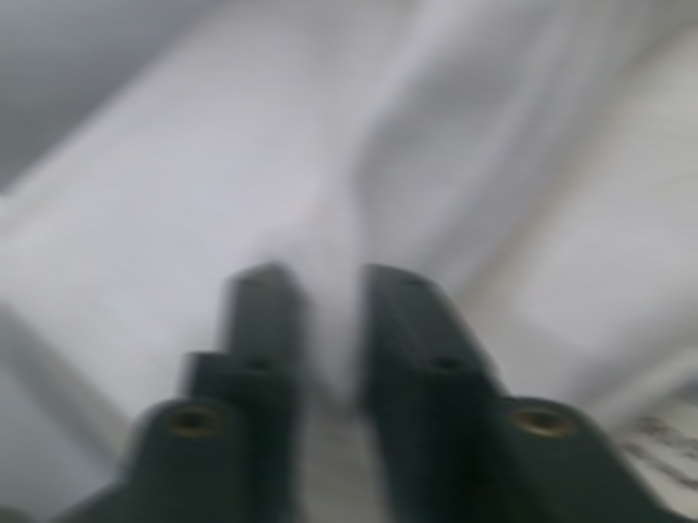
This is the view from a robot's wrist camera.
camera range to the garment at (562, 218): 13.4cm.
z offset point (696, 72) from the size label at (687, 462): 3.0cm.
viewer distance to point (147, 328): 11.2cm.
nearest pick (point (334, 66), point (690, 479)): Point (690, 479).
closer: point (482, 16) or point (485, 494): Point (485, 494).
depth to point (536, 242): 13.2cm.
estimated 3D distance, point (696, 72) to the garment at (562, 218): 5.5cm.
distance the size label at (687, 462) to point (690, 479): 0.3cm.
